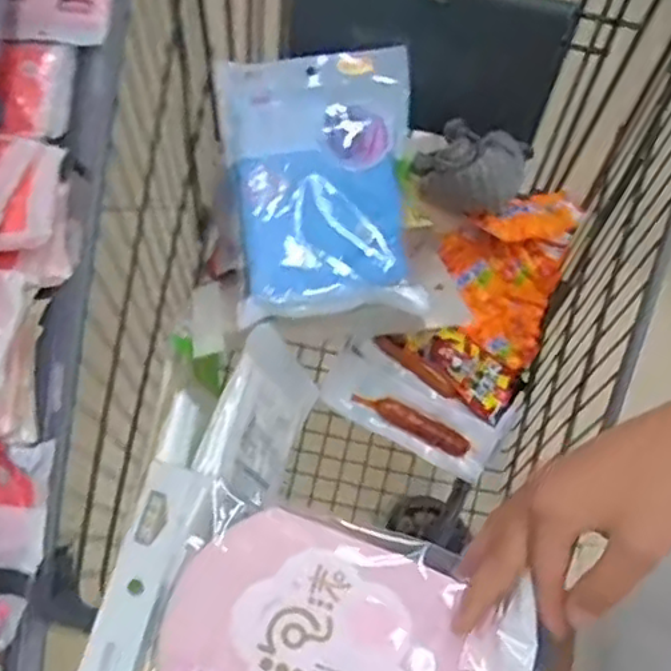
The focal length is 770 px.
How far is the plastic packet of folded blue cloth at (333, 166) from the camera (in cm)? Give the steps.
Endpoints: (310, 55), (331, 313)
Physical size ≈ 24.3 cm
Size in the image = √((331 - 310)² + (313 - 55)²) = 259 px
Depth = focal length × physical size / size in the image = 770 × 24.3 / 259 = 72.2 cm
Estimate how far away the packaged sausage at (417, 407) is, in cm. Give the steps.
Endpoints: (331, 362), (497, 450)
Physical size ≈ 20.3 cm
Size in the image = √((497 - 331)² + (450 - 362)²) = 188 px
Depth = focal length × physical size / size in the image = 770 × 20.3 / 188 = 83.1 cm
